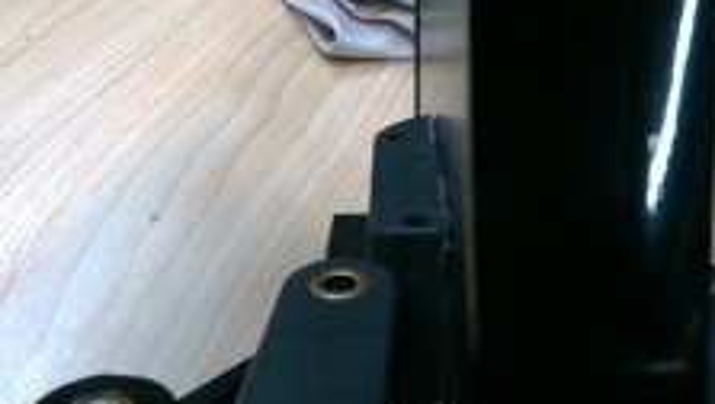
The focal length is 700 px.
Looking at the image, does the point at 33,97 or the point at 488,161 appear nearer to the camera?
the point at 488,161

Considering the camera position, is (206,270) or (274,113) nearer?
(206,270)

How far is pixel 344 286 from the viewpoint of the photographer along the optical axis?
0.271 feet

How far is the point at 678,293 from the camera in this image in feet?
0.192

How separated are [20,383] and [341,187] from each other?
130 millimetres

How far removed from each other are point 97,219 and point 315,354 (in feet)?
0.675

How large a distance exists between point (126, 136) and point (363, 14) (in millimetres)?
134

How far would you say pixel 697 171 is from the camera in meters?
0.057

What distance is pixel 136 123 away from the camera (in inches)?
11.37

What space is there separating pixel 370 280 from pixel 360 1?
0.296m

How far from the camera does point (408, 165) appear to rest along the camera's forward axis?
0.110 m

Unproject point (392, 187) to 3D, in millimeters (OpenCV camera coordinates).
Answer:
(5, -2, 101)

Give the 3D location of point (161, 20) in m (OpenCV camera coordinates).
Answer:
(-0.091, -0.085, 0.336)

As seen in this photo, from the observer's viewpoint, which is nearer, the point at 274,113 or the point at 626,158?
the point at 626,158

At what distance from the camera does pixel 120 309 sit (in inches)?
9.18

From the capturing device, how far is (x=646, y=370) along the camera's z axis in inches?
2.34

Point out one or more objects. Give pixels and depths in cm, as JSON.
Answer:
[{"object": "glossy black tray", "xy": [578, 133], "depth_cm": 5.6}]

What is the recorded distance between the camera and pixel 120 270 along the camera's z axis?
0.797 feet
